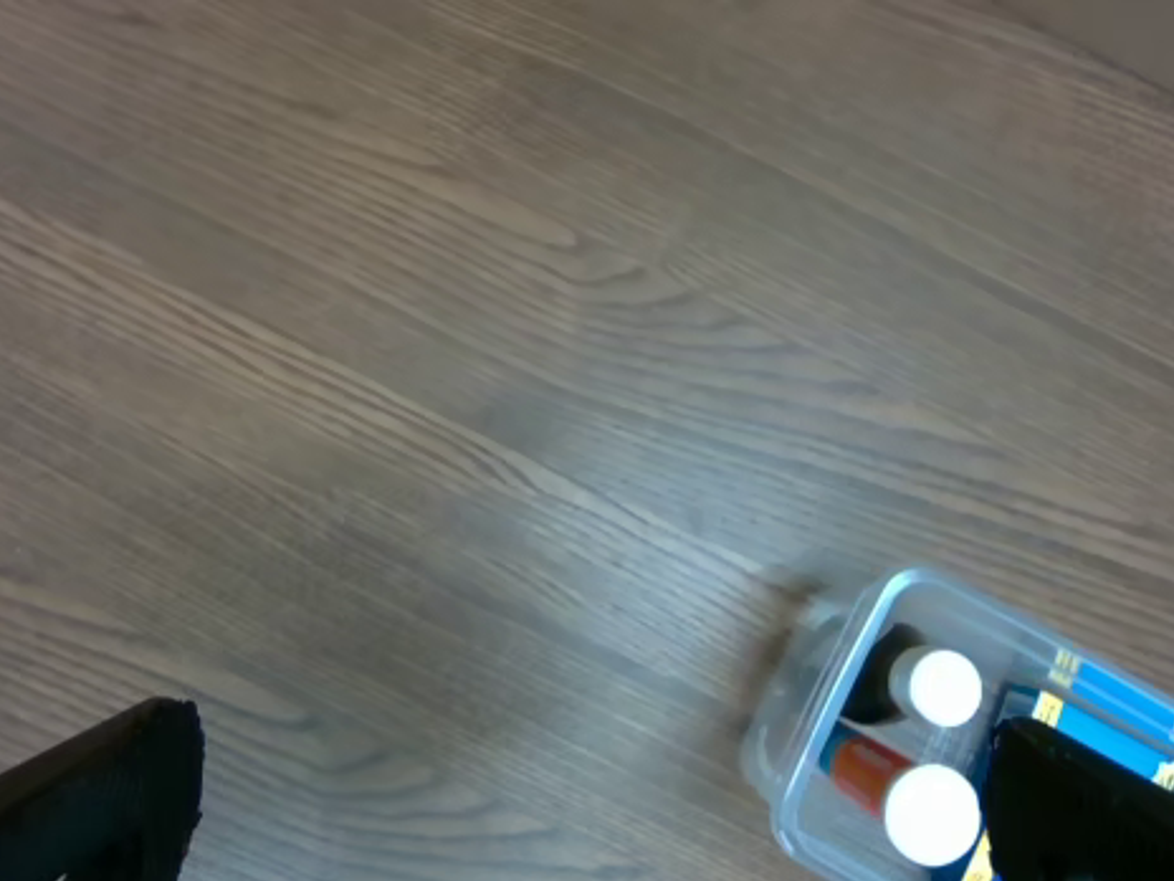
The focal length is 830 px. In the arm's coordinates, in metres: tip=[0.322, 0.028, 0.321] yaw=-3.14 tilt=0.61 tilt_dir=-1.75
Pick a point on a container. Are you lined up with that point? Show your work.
Container: pixel (1152, 720)
Spot straight below the gripper: (504, 612)
Offset right in the picture ≈ 0.283 m
Offset up in the picture ≈ -0.041 m
Picture right, in the arm's axes = (cos(yaw), sin(yaw)) = (cos(-3.14), sin(-3.14)) = (-1.000, -0.002)
Picture up, in the arm's axes = (-sin(yaw), cos(yaw)) = (0.002, -1.000)
Move = offset right · picture right + offset up · picture up = 0.283 · (-1.000, -0.002) + (-0.041) · (0.002, -1.000) = (-0.283, 0.040) m
Goal = tip + move = (0.322, 0.028) + (-0.283, 0.040) = (0.039, 0.068) m
Distance to move = √((-0.283)² + 0.040²) = 0.286 m
Lined up (within 0.02 m)? 0.286 ≥ 0.02, so no
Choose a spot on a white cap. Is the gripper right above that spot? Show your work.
White cap: pixel (932, 808)
Spot straight below the gripper: (504, 612)
Offset right in the picture ≈ 0.150 m
Offset up in the picture ≈ -0.062 m
Picture right, in the arm's axes = (cos(yaw), sin(yaw)) = (cos(-3.14), sin(-3.14)) = (-1.000, -0.002)
Picture up, in the arm's axes = (-sin(yaw), cos(yaw)) = (0.002, -1.000)
Move = offset right · picture right + offset up · picture up = 0.150 · (-1.000, -0.002) + (-0.062) · (0.002, -1.000) = (-0.150, 0.062) m
Goal = tip + move = (0.322, 0.028) + (-0.150, 0.062) = (0.172, 0.090) m
Distance to move = √((-0.150)² + 0.062²) = 0.162 m
Lined up (within 0.02 m)? 0.162 ≥ 0.02, so no
